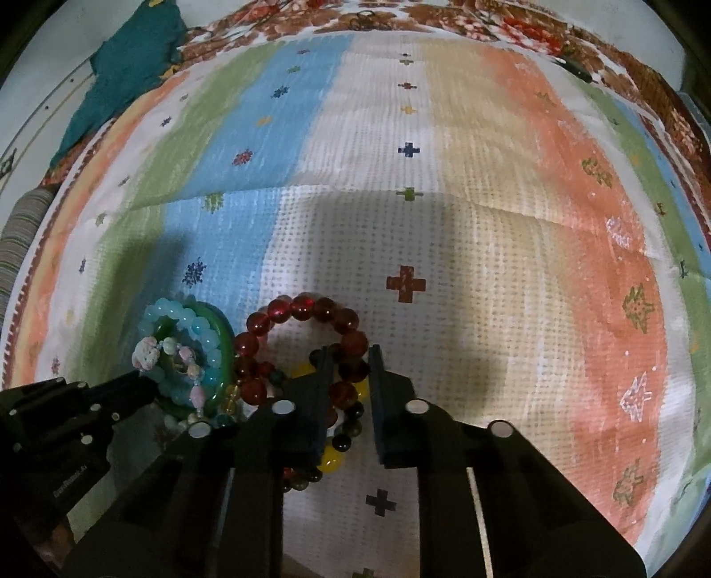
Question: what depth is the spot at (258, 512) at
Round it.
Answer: About 0.04 m

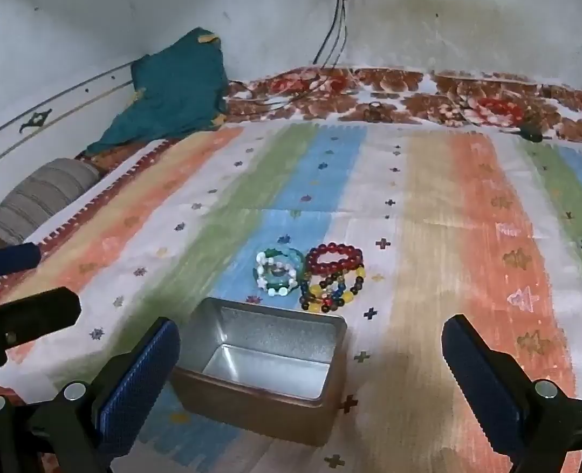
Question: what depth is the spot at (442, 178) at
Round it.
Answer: About 0.55 m

